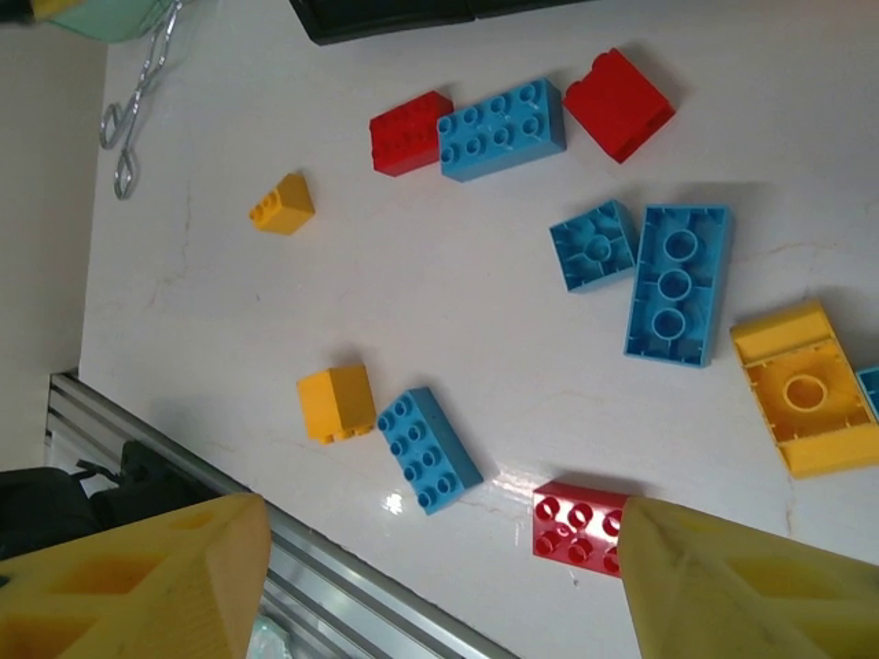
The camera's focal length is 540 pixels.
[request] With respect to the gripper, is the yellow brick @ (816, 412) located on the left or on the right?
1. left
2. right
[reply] 2
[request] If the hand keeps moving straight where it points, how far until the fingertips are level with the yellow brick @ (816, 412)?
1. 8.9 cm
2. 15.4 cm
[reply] 1
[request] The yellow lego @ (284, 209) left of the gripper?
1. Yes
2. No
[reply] 1
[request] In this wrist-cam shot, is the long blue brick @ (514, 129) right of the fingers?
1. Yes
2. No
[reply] 1
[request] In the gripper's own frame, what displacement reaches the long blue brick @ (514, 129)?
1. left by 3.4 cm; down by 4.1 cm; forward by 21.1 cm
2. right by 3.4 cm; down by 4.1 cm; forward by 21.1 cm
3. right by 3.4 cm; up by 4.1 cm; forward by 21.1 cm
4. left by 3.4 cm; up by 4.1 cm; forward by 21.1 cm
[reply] 3
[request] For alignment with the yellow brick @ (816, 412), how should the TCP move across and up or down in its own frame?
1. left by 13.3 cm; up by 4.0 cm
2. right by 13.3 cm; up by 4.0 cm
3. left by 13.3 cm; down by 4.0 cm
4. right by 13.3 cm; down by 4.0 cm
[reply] 4
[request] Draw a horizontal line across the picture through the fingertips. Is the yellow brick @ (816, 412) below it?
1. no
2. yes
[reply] 1
